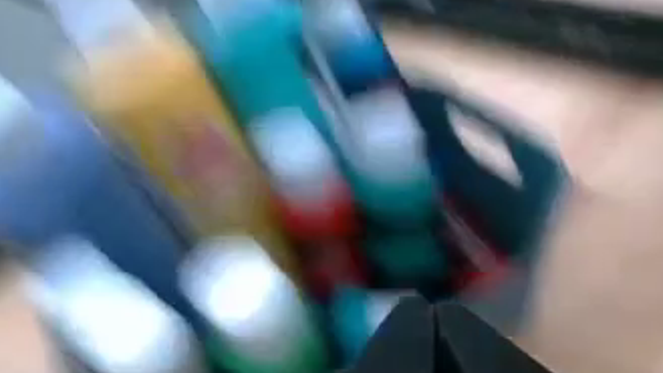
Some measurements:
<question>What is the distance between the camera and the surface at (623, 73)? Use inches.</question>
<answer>16.9 in</answer>
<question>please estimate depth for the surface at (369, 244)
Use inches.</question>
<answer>10.8 in</answer>
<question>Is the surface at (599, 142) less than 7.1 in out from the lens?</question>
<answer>no</answer>
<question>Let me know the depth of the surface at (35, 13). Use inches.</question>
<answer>122.9 in</answer>
